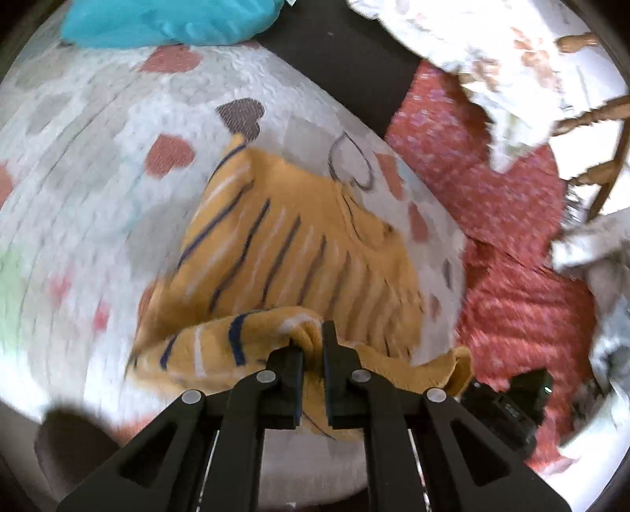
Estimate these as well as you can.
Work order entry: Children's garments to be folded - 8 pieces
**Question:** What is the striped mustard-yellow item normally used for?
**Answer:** Wearing as clothing

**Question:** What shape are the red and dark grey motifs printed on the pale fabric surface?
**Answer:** Heart-shaped

**Question:** farther from camera: the spot at (512,236) or the small mustard-yellow knit sweater at (299,252)?
**Answer:** the spot at (512,236)

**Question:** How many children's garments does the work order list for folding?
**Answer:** 8 pieces

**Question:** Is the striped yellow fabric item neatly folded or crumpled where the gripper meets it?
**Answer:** Crumpled

**Question:** Does the camera see the point at (501,326) at a greater distance than the point at (267,374)?
**Answer:** yes

**Question:** Let me know the depth of the point at (396,276). Answer in centimeters.
**Answer:** 38.3 cm

